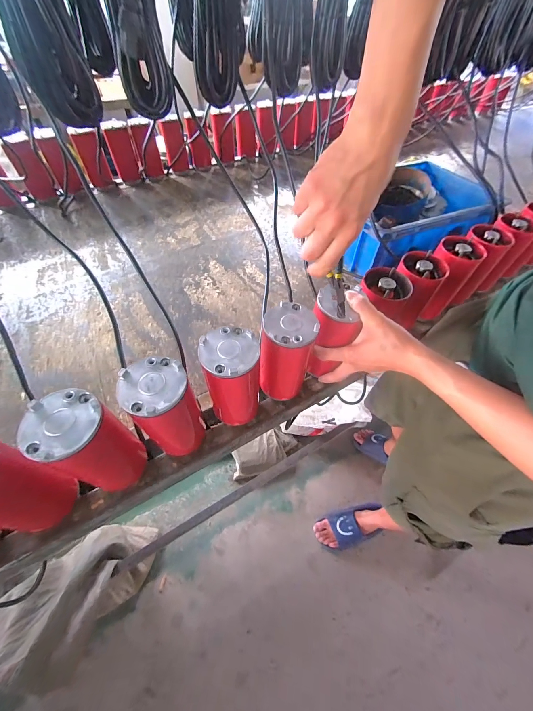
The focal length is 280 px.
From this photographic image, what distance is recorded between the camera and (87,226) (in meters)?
0.855

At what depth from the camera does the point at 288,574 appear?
3.400 ft

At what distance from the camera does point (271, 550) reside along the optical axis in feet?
3.517

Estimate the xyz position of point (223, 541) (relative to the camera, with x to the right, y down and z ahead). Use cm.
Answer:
(-16.3, 70.9, 105.5)

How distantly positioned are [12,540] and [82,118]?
1.888 feet

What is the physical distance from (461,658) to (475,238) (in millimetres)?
1194

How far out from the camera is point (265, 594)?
991 mm

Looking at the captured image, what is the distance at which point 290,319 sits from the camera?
1.227ft

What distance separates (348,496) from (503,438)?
1.023 metres

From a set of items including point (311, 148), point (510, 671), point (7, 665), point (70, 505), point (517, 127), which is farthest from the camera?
point (517, 127)

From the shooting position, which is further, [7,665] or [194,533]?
[194,533]

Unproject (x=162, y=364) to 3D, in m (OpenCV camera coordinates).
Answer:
(-0.123, 0.011, 0.326)

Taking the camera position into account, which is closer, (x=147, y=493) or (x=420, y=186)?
(x=147, y=493)

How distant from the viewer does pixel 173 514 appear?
1.108 metres

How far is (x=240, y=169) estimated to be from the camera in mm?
1143

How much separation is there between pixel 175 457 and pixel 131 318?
34.7 centimetres

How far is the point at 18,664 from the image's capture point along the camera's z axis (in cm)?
63.8

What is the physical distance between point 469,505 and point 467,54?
3.092ft

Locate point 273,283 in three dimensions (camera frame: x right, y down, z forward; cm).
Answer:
(1.8, -17.8, 68.7)

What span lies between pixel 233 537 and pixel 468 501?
91.6 cm

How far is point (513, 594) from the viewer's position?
100.7 cm

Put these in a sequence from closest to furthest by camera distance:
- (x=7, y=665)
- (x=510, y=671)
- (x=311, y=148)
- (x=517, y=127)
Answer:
(x=7, y=665), (x=510, y=671), (x=311, y=148), (x=517, y=127)

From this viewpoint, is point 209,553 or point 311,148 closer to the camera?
point 209,553
